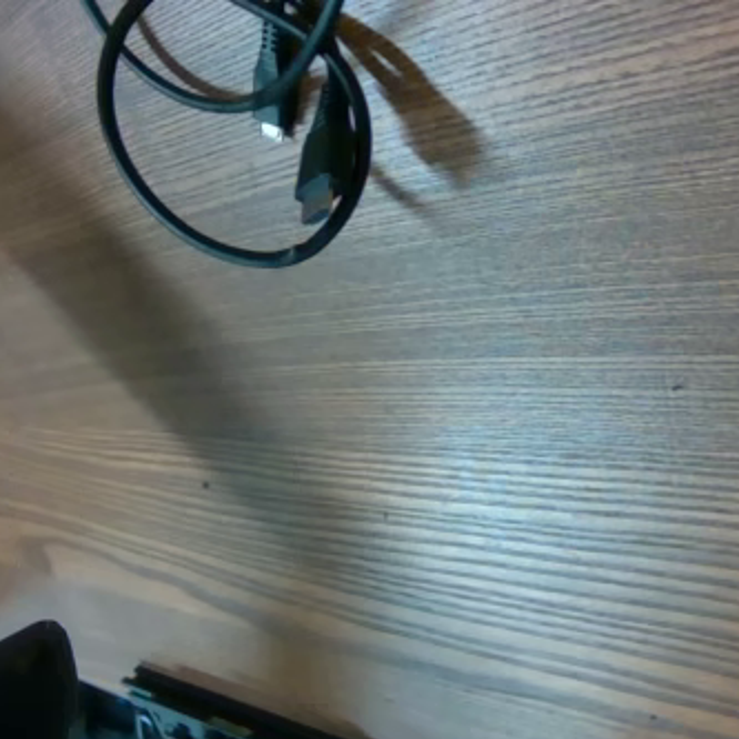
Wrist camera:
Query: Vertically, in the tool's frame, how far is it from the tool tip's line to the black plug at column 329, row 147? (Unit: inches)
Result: up 2
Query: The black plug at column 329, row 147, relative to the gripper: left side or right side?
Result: left
